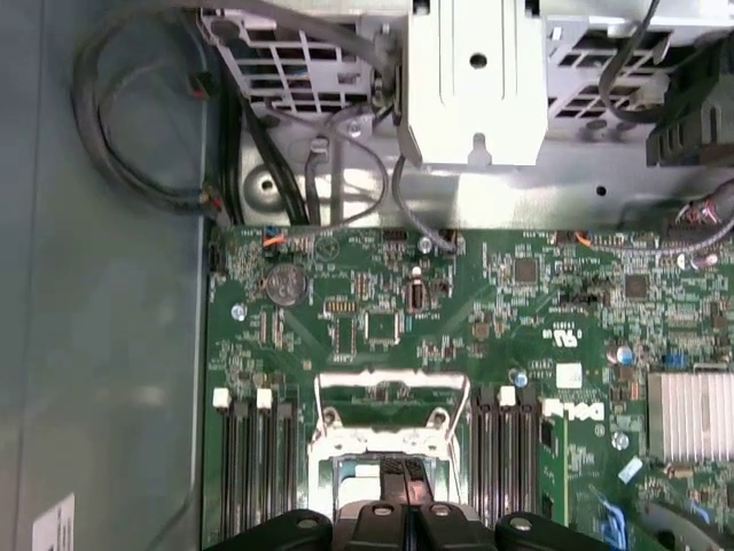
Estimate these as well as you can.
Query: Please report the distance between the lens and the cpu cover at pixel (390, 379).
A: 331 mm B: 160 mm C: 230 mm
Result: C
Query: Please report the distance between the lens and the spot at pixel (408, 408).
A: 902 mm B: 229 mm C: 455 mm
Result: B
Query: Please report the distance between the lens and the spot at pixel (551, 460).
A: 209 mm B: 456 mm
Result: A
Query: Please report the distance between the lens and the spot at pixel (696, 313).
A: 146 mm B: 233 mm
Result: B
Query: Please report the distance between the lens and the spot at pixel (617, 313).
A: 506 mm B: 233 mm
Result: B
